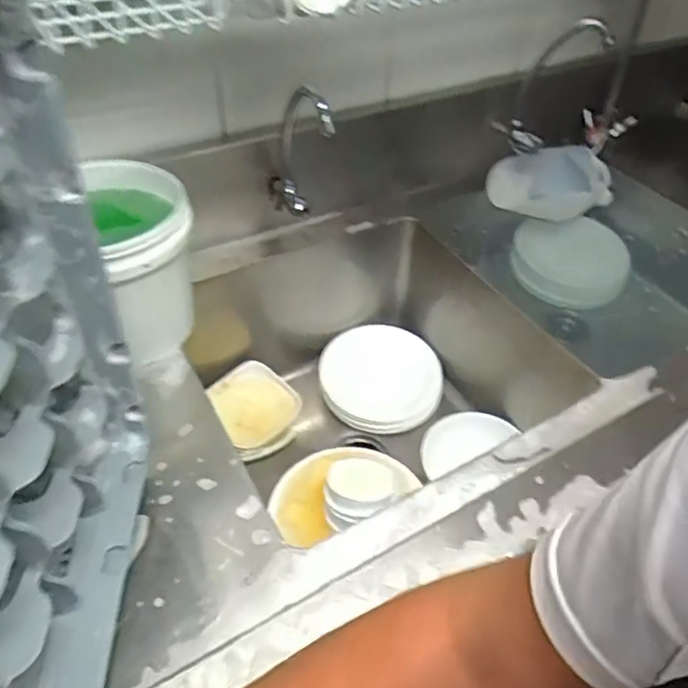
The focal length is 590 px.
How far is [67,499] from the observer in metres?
0.526

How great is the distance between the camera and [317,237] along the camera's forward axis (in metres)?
1.078

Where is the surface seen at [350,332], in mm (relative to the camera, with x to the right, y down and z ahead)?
(14, -24, 1246)

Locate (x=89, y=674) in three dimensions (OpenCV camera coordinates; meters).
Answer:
(-0.218, 0.283, 0.531)

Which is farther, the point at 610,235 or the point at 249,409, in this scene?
the point at 610,235

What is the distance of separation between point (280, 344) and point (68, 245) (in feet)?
2.604

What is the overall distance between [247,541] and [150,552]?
0.101m

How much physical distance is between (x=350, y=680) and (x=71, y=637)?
295 millimetres

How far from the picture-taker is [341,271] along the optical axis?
44.84 inches

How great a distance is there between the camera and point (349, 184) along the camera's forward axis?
1.108 m

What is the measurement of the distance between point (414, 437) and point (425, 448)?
50 mm

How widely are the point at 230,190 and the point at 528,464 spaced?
0.636m

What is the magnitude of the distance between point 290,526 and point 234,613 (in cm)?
40.1

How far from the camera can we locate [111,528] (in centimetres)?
62.4

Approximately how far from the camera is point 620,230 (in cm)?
127.1

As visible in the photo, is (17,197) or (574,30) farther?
(574,30)

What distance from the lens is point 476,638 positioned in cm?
34.3

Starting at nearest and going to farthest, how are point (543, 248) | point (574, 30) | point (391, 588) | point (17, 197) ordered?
point (17, 197)
point (391, 588)
point (574, 30)
point (543, 248)

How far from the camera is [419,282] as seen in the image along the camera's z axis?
1178mm

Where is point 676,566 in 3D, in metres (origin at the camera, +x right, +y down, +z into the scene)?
(0.137, 0.091, 0.246)

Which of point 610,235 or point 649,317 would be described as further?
point 610,235

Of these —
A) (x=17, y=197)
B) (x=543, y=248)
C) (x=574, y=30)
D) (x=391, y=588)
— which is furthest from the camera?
(x=543, y=248)

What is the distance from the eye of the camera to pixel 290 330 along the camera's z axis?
1241 mm
